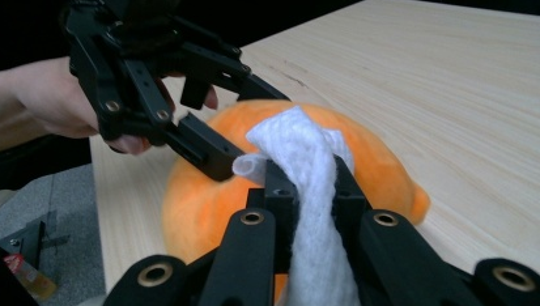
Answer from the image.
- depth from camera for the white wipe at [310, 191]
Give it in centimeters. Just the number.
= 8.0
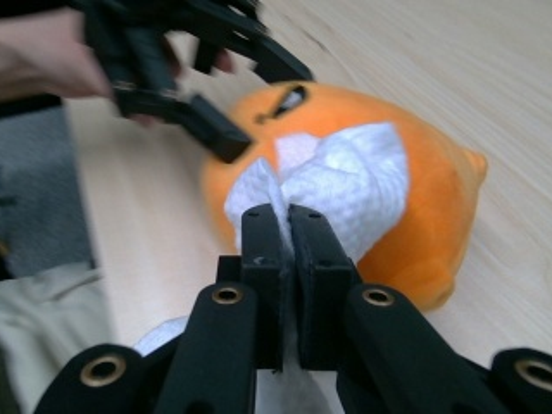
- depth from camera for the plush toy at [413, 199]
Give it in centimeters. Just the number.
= 14.4
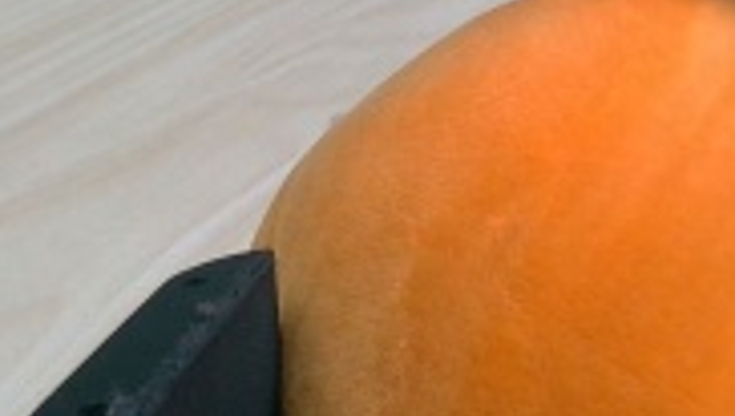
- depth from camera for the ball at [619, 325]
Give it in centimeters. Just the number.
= 7.9
